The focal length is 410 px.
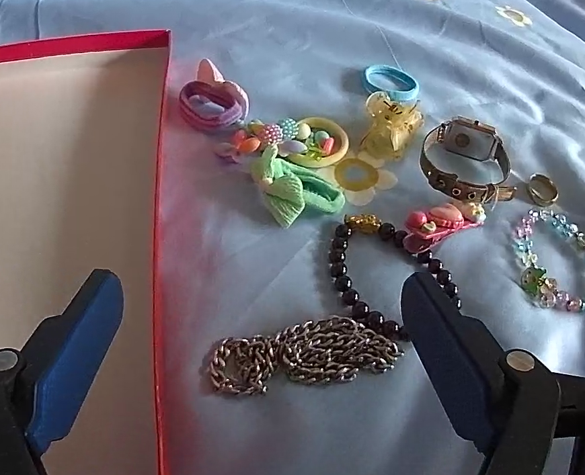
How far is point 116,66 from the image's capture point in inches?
10.44

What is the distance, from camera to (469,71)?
0.28m

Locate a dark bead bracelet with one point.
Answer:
(349, 262)

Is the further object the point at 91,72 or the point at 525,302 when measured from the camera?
the point at 91,72

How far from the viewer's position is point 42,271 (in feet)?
0.58

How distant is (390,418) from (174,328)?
0.317ft

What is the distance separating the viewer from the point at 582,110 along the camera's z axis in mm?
278

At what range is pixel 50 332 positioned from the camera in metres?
0.08

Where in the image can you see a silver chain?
(308, 353)

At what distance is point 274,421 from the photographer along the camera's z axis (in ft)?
0.50

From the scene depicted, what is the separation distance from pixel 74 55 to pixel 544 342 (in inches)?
13.67

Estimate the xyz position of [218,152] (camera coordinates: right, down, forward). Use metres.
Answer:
(-0.041, -0.047, 0.228)

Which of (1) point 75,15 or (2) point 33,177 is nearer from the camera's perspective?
(2) point 33,177

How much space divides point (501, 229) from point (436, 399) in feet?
0.34

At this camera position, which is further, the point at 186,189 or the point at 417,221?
the point at 186,189

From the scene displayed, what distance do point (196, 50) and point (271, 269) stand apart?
0.628ft

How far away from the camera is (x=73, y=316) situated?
0.283ft

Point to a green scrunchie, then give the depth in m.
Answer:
[295, 195], 0.198 m

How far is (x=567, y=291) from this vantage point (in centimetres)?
18.6

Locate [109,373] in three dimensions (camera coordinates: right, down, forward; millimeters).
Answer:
(-75, 60, 157)
